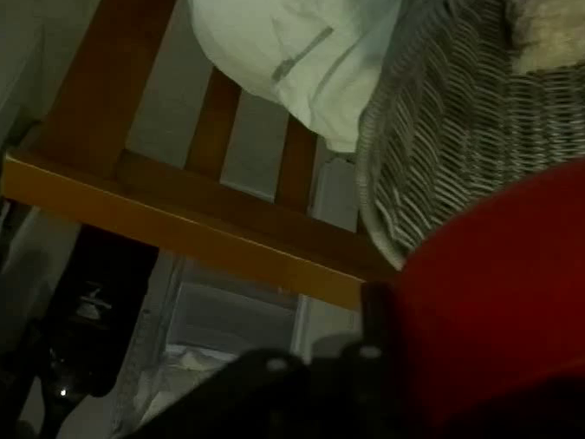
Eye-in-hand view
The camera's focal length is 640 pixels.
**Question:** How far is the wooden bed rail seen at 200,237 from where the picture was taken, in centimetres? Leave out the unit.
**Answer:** 59.1

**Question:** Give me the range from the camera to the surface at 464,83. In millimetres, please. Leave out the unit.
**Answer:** 435

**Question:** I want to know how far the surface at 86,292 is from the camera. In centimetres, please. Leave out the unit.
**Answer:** 179.4

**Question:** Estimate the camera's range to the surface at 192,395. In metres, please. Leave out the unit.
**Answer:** 0.110

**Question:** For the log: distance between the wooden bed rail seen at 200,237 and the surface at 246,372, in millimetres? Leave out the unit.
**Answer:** 481

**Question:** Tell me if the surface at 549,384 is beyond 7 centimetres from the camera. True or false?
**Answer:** true

